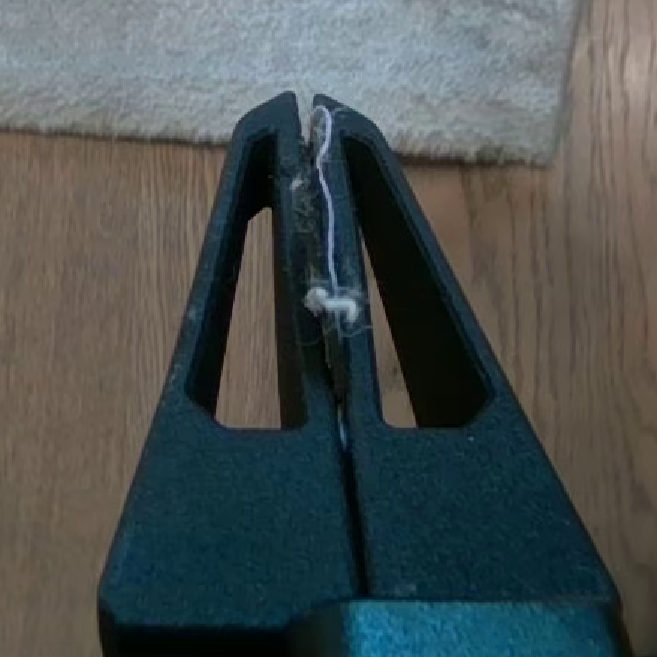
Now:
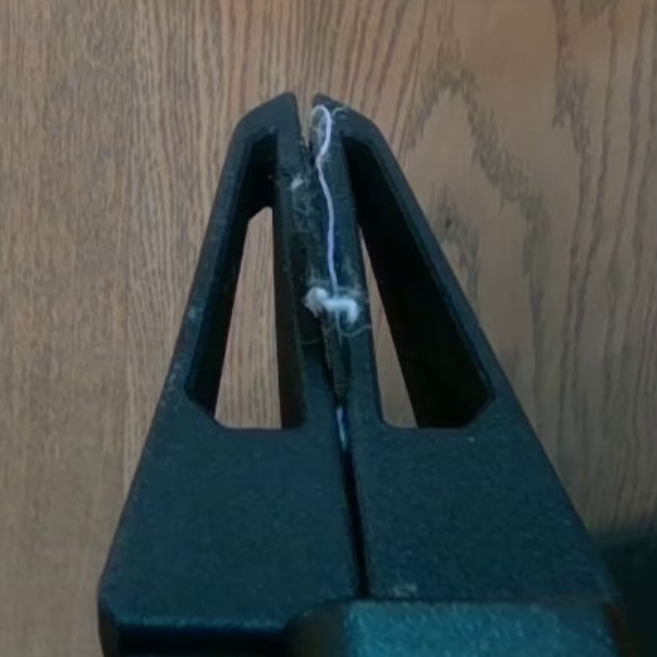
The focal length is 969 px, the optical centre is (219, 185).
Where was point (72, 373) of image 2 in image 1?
[71, 518]
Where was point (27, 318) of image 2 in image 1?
[35, 463]
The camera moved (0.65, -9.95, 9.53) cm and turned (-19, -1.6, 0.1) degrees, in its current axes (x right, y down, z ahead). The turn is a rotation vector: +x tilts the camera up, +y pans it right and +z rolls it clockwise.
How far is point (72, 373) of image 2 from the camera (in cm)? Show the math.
In image 1: (71, 518)
Lens distortion: small
With the camera's turn undone = (71, 518) rotated by (19, 1.6, -0.1) degrees = (106, 184)
Parallax in y = 184 − 373 = -189 px
Pixels from centre = 184 − 185 = -1 px
Depth = (focal length × move down − pixels from centre × move ahead) ÷ parallax = (969 × (-9.95) − (-1) × 9.53) ÷ (-189) = (-9641.55 − (-9.53)) ÷ (-189) = -9632.02 ÷ (-189) = 51.0 cm
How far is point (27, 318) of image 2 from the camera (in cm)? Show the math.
In image 1: (35, 463)
Lens distortion: small
With the camera's turn undone = (35, 463) rotated by (19, 1.6, -0.1) degrees = (70, 134)
Parallax in y = 134 − 318 = -184 px
Pixels from centre = 134 − 185 = -51 px
Depth = (focal length × move down − pixels from centre × move ahead) ÷ parallax = (969 × (-9.95) − (-51) × 9.53) ÷ (-184) = (-9641.55 − (-486.03)) ÷ (-184) = -9155.52 ÷ (-184) = 49.8 cm
